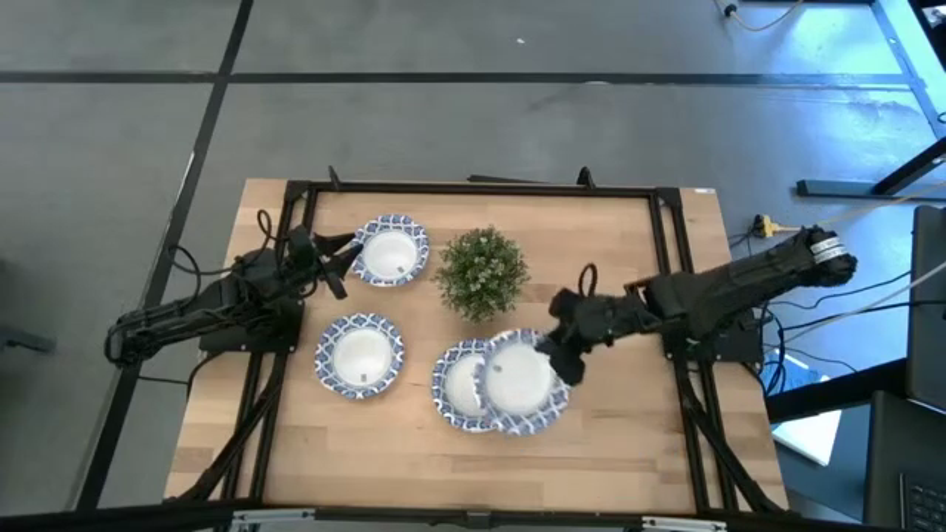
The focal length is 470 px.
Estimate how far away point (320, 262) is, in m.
0.91
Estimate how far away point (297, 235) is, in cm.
85.2
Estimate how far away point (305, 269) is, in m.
0.87
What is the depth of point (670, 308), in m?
0.69
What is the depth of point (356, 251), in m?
0.93
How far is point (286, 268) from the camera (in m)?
0.88
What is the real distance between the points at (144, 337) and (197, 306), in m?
0.12
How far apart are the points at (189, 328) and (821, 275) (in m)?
1.08
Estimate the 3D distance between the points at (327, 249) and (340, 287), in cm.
11.9
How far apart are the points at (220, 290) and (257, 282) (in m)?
0.10
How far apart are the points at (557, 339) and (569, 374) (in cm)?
7.5
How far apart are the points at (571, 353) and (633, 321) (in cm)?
11.3
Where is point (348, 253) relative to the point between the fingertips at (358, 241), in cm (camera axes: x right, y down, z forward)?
-1.2, 2.5, -3.3
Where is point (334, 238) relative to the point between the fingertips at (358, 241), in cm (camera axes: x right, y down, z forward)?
-4.5, -0.5, -0.8
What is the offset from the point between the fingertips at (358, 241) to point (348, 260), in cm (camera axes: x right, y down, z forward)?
-1.4, 3.9, -2.6
